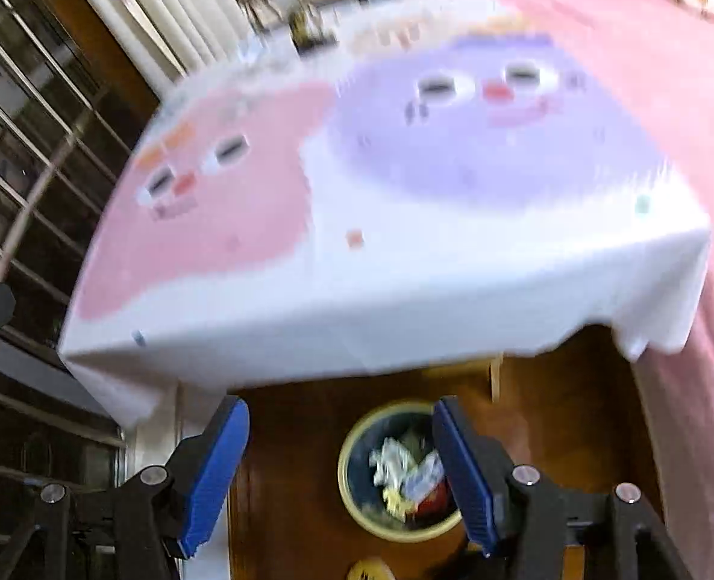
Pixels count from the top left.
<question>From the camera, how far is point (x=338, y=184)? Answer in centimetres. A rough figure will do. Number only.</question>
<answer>32</answer>
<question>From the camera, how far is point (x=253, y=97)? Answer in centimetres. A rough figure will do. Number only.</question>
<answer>48</answer>
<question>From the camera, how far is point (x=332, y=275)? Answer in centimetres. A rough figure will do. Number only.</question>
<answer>28</answer>
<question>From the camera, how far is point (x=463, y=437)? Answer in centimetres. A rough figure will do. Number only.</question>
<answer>9</answer>
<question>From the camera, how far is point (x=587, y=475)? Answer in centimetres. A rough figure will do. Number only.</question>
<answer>63</answer>
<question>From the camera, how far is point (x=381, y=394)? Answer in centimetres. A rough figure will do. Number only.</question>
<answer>87</answer>
